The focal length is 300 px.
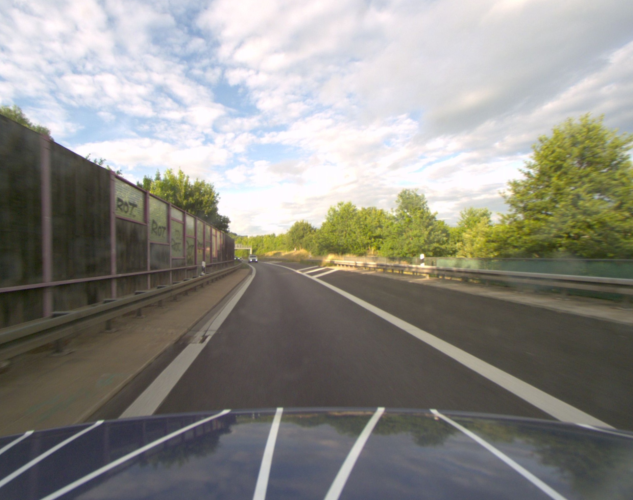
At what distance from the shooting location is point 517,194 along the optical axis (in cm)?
1355

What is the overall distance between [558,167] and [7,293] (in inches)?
692

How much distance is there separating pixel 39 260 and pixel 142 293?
379cm

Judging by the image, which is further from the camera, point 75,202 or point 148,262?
point 148,262

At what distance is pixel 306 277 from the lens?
18124mm

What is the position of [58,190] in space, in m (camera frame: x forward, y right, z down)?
(4.61, -4.43, -1.02)

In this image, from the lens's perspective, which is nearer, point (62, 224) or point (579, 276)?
point (62, 224)

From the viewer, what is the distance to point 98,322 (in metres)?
4.50

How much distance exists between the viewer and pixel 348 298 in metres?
9.75

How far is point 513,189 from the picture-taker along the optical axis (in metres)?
14.6

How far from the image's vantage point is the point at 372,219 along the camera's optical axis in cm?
6279

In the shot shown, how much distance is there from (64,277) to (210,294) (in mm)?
7115

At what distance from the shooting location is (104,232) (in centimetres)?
597

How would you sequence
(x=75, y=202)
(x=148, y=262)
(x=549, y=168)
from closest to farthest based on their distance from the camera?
(x=75, y=202) < (x=148, y=262) < (x=549, y=168)

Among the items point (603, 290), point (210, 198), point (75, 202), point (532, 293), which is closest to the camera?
point (75, 202)

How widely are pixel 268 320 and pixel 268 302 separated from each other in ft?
9.09

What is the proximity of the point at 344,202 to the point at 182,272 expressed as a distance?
38091 mm

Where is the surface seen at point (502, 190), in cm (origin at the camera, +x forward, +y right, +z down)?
(1486, 825, -265)

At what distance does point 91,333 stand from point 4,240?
5.74 ft

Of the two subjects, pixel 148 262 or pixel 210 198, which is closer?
pixel 148 262

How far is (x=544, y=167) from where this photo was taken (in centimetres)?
1350

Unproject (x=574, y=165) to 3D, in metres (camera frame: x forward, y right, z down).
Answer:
(12.07, 9.05, -2.99)

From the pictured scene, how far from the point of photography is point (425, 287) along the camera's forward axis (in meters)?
12.0
